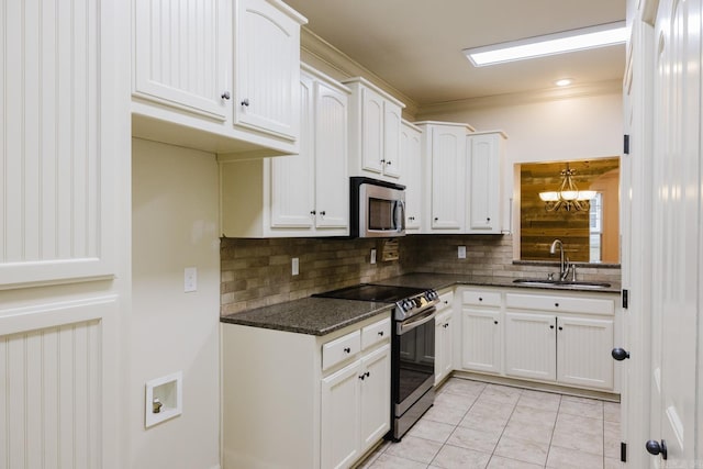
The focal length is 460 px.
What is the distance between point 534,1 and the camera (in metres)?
2.67

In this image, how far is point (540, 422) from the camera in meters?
3.28

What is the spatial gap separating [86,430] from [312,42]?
108 inches

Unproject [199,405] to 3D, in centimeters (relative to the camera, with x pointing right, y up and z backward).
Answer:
(-78, -88, -236)

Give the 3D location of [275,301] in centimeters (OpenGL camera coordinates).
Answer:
(-47, -42, -284)

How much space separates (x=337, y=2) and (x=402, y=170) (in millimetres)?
1479

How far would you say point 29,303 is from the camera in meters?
1.03

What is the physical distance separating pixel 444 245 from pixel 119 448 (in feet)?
13.2

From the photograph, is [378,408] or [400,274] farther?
[400,274]

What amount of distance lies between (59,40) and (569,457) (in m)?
3.19

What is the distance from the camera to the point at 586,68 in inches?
149

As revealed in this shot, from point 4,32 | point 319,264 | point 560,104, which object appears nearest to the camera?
point 4,32

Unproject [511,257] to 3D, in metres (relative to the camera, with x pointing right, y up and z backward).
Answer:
(1.60, -0.23, -4.57)

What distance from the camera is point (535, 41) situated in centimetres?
322

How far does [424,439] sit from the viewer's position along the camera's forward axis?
298 cm

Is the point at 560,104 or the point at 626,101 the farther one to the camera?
the point at 560,104

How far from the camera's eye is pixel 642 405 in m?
1.40

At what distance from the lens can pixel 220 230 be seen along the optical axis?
244cm

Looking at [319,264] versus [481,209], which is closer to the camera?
[319,264]

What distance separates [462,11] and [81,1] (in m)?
2.30

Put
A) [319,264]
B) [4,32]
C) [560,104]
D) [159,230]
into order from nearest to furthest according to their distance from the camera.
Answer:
[4,32] < [159,230] < [319,264] < [560,104]

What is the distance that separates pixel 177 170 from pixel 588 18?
2646mm

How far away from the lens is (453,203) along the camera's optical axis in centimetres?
436
